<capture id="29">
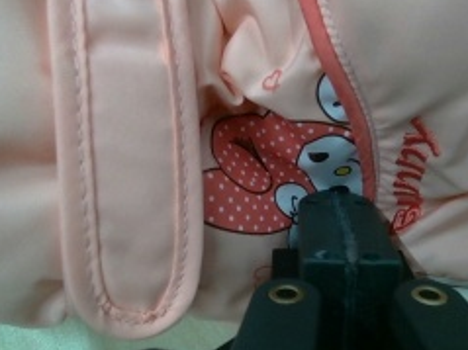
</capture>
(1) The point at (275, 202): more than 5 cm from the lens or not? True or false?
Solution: true
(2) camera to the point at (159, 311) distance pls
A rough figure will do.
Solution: 8 cm
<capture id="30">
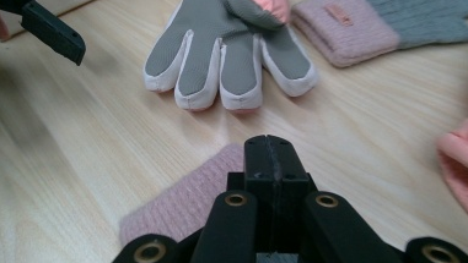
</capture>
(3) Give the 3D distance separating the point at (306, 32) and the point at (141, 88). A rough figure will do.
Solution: 14 cm
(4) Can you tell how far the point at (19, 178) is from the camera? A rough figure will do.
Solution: 17 cm
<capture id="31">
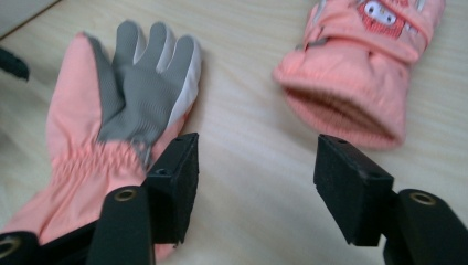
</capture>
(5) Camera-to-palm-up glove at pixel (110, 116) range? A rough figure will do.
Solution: 18 cm
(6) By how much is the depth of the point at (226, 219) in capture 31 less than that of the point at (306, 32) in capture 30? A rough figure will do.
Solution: 6 cm
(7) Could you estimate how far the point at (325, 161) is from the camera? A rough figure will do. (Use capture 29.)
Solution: 9 cm
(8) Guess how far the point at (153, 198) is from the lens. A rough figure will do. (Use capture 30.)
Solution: 15 cm
